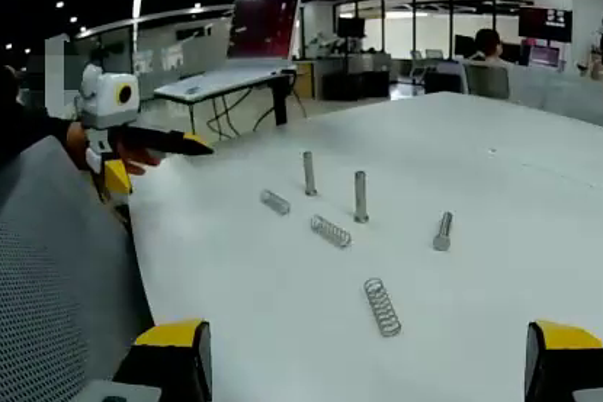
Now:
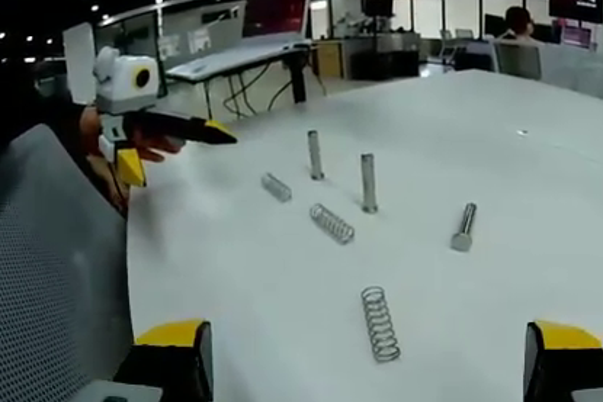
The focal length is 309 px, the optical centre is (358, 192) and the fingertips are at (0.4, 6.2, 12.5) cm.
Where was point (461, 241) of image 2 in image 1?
[441, 242]
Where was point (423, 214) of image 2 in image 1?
[408, 222]
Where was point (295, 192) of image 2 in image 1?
[293, 206]
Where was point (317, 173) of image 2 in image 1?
[310, 189]
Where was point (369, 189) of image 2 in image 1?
[361, 202]
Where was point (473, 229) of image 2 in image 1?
[450, 233]
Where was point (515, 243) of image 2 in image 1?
[490, 246]
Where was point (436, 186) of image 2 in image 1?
[416, 199]
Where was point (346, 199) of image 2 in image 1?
[339, 211]
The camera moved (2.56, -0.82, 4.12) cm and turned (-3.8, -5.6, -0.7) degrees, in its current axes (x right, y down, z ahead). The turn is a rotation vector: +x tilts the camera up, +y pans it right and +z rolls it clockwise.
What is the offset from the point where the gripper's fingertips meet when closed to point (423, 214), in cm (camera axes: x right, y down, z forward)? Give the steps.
In image 1: (408, 222)
Lens distortion: small
Without the rotation = (408, 222) rotated by (3.8, 5.6, 0.7) degrees = (439, 203)
Parallax in x = 439 - 423 = 16 px
Pixels from centre = 439 - 358 = 81 px
Depth = (focal length * move right - pixels from centre * move ahead) / parallax = (309 * 2.56 - 81 * 4.12) / 16 = (791.04 - 333.72) / 16 = 457.32 / 16 = 28.6 cm
Right of the camera = (x - centre x) * depth / focal length = (423 - 358) * 28.6 / 309 = 6.0 cm
Down from the camera = (y - centre y) * depth / focal length = (214 - 192) * 28.6 / 309 = 2.0 cm
From the fingertips = (right, down, depth) - fingertips = (6.0, 2.0, 28.6) - (0.4, 6.2, 12.5) = (5.6, -4.2, 16.1) cm
If I closed now, would that point be between the fingertips? no
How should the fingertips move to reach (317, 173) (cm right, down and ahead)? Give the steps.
In image 1: (310, 189)
Lens distortion: small
Without the rotation = (310, 189) rotated by (3.8, 5.6, 0.7) degrees = (341, 168)
Parallax in x = 341 - 317 = 24 px
Pixels from centre = 341 - 358 = -17 px
Depth = (focal length * move right - pixels from centre * move ahead) / parallax = (309 * 2.56 - (-17) * 4.12) / 24 = (791.04 - (-70.04)) / 24 = 861.08 / 24 = 35.9 cm
Right of the camera = (x - centre x) * depth / focal length = (317 - 358) * 35.9 / 309 = -4.8 cm
Down from the camera = (y - centre y) * depth / focal length = (173 - 192) * 35.9 / 309 = -2.2 cm
From the fingertips = (right, down, depth) - fingertips = (-4.8, -2.2, 35.9) - (0.4, 6.2, 12.5) = (-5.2, -8.4, 23.4) cm
If I closed now, would that point be between the fingertips? no
